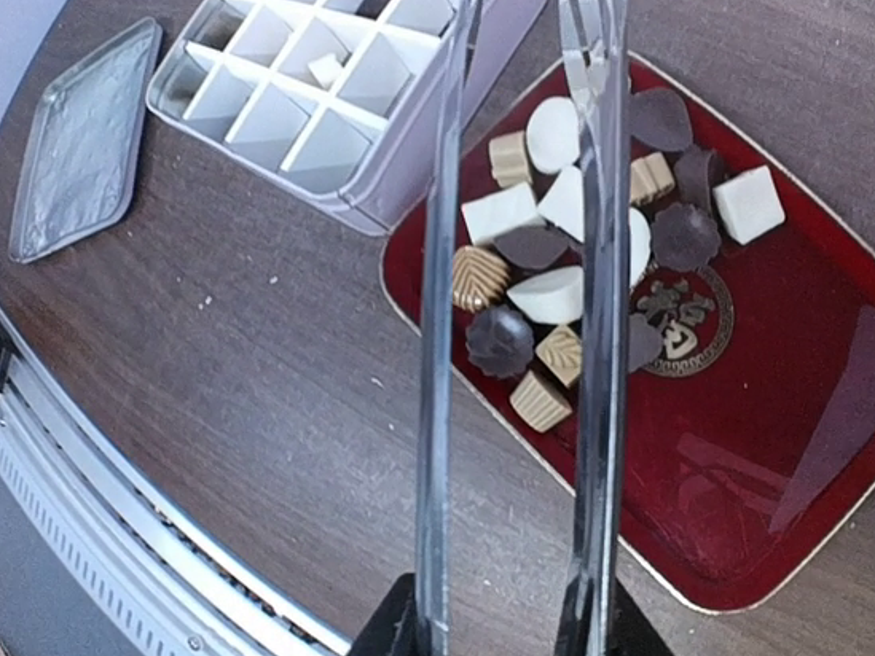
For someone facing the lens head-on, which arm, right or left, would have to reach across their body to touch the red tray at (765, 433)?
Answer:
Right
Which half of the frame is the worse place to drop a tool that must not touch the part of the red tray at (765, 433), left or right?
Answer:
Right
